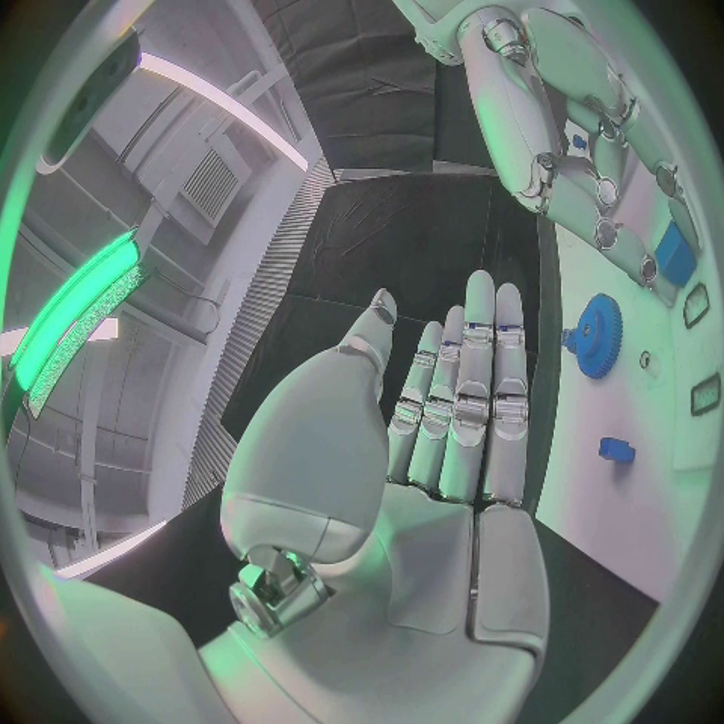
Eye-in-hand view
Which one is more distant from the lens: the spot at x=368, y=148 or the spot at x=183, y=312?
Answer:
The spot at x=183, y=312.
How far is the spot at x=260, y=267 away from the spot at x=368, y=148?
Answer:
1075 mm.
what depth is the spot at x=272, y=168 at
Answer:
1945 mm.
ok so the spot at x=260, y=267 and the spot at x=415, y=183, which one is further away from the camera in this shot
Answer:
The spot at x=260, y=267.
